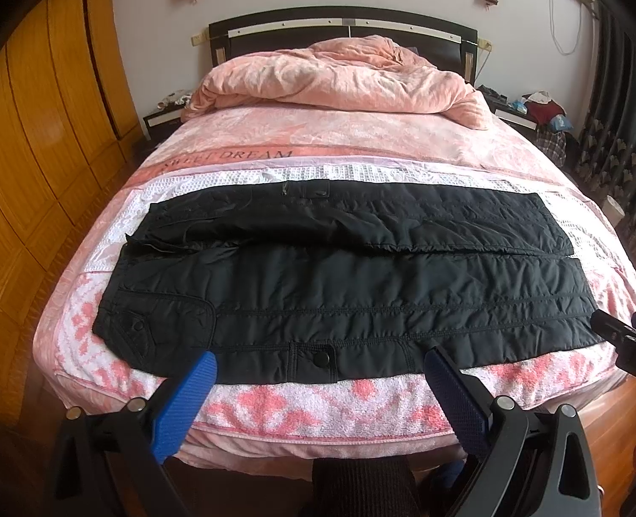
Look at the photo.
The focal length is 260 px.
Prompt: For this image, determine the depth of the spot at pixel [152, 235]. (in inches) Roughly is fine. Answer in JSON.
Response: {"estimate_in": 17}

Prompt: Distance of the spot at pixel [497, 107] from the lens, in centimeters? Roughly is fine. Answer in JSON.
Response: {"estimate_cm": 136}

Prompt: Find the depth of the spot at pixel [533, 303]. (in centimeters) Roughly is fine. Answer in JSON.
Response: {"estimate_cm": 31}

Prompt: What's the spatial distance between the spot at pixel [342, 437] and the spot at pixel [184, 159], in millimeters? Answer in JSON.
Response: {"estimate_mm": 811}

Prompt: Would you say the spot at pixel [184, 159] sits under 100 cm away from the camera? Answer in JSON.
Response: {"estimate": true}

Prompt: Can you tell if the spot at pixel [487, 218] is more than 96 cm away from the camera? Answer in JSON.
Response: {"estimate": false}

